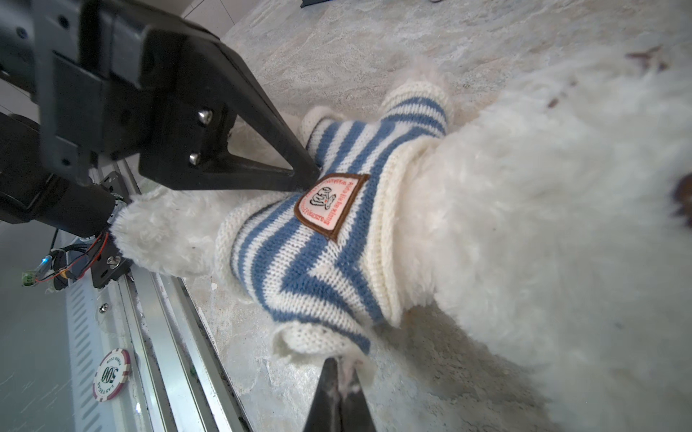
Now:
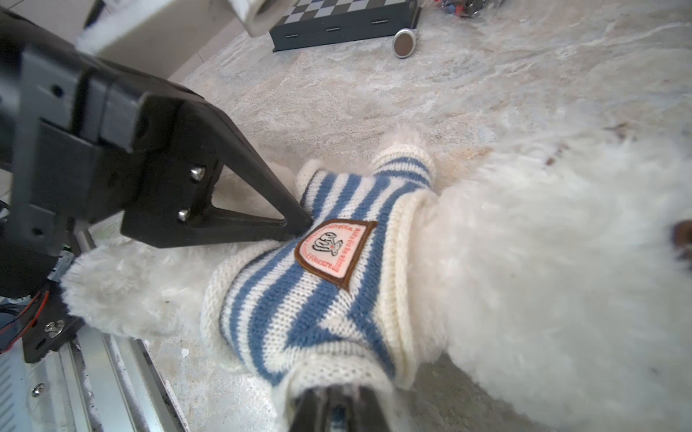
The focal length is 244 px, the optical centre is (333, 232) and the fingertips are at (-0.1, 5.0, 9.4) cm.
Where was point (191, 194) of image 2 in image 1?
[200, 138]
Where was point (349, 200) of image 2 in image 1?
[349, 151]
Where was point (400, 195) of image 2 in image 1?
[400, 144]
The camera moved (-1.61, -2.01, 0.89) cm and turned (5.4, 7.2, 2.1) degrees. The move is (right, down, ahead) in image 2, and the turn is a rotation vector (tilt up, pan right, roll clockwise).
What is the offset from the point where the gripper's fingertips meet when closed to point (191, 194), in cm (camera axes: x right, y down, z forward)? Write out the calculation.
Same point in image 1: (200, 138)
Lens distortion: small, but non-square pixels can throw off triangulation
Depth ≈ 11.4 cm
Right of the camera = (x - centre x) × depth / focal length = (191 - 333) × 11.4 / 244 = -6.6 cm
Down from the camera = (y - centre y) × depth / focal length = (194 - 232) × 11.4 / 244 = -1.8 cm
Offset = (right, down, depth) - fingertips = (-6.6, -1.8, 11.4) - (-0.1, 5.0, 9.4) = (-6.5, -6.8, 2.0) cm
Would closing now pinch that exact spot? no
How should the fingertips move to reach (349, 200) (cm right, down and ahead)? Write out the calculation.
Same point in image 1: (349, 151)
Lens distortion: small, but non-square pixels can throw off triangulation
Depth ≈ 13.9 cm
Right of the camera = (x - centre x) × depth / focal length = (349 - 333) × 13.9 / 244 = 0.9 cm
Down from the camera = (y - centre y) × depth / focal length = (200 - 232) × 13.9 / 244 = -1.8 cm
Offset = (right, down, depth) - fingertips = (0.9, -1.8, 13.9) - (-0.1, 5.0, 9.4) = (1.0, -6.8, 4.5) cm
Would closing now pinch that exact spot? no
